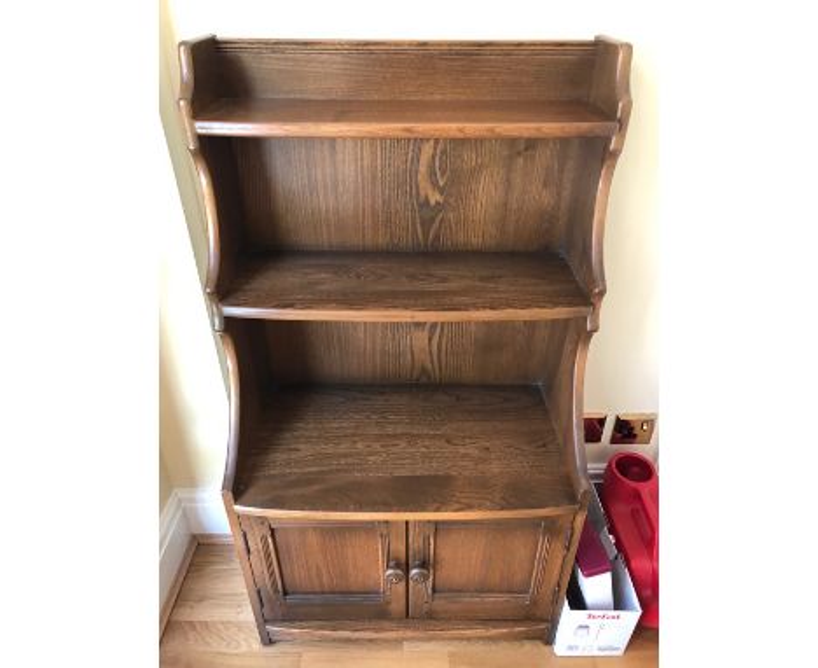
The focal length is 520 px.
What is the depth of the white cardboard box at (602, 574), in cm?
125.6
